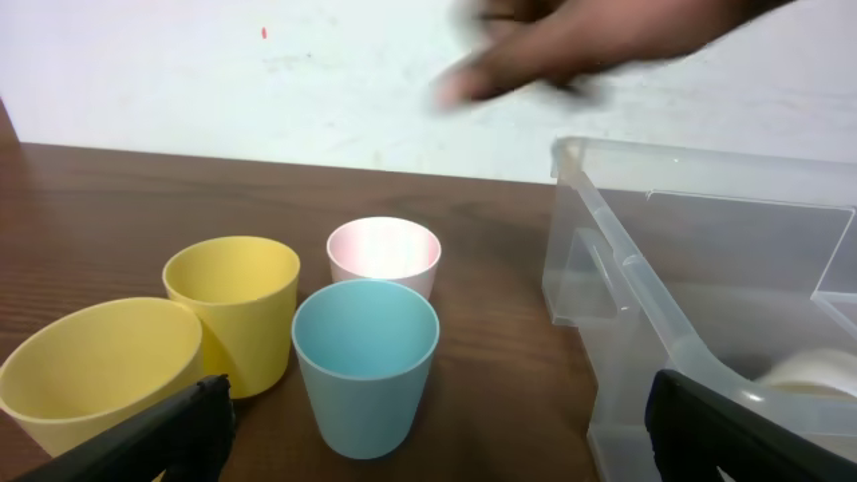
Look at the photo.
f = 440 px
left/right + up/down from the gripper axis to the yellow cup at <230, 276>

Go 14.3 centimetres to the left and 8.5 centimetres down.

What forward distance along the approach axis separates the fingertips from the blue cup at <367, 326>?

15.4 centimetres or so.

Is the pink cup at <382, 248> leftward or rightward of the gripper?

I'm going with left.

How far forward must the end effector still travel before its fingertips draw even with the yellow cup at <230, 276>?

About 19.5 centimetres.

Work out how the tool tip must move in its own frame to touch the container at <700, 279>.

The fingertips will meet the container at <700, 279> after a gripper-frame move of 26.0 centimetres to the right, 14.4 centimetres down and 28.9 centimetres forward.

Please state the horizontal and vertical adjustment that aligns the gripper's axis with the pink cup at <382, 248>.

To center the pink cup at <382, 248> on the tool axis, the gripper moves 4.2 centimetres to the left and 9.4 centimetres down.

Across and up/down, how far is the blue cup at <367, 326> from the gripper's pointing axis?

Aligning the claw with the blue cup at <367, 326> in the end effector's frame takes 4.1 centimetres to the left and 9.7 centimetres down.

